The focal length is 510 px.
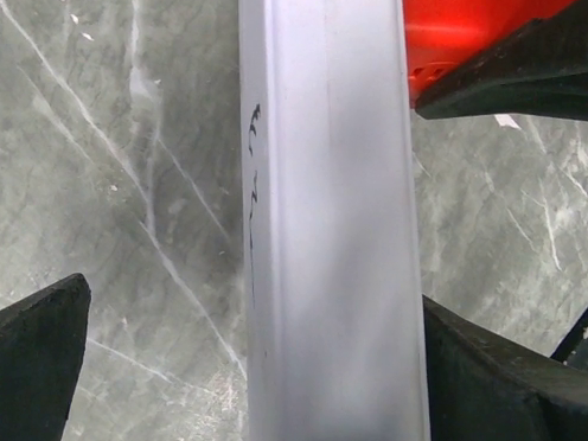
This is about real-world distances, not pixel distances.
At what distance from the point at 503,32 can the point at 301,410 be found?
10.7cm

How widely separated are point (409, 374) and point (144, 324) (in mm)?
169

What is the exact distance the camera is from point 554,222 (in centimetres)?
29.2

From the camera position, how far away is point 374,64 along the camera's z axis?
105mm

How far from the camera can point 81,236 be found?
0.741ft

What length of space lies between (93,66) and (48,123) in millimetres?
32

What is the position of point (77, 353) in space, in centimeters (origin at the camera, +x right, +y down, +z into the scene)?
(-5.9, 3.6, 13.4)

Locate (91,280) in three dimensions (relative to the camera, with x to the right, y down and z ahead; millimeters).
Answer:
(-93, 28, 229)

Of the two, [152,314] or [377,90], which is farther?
[152,314]

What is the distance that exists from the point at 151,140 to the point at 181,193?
0.092 ft

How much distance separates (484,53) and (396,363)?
0.284 feet

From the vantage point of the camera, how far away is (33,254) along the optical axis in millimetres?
221

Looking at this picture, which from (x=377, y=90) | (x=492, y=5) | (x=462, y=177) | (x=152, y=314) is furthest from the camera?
(x=462, y=177)

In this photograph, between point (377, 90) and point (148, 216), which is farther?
point (148, 216)

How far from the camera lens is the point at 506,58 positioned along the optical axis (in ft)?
0.43

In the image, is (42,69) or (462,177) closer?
(42,69)

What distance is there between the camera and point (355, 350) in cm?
9.6

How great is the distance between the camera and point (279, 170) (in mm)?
99

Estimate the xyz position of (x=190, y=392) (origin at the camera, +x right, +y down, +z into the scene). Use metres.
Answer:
(-0.051, 0.084, 0.245)

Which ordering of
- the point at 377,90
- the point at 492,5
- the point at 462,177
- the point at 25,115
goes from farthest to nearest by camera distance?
the point at 462,177, the point at 25,115, the point at 492,5, the point at 377,90

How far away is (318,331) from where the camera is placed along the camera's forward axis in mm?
95

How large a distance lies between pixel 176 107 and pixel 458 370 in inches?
7.07

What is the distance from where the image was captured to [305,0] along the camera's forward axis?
105mm
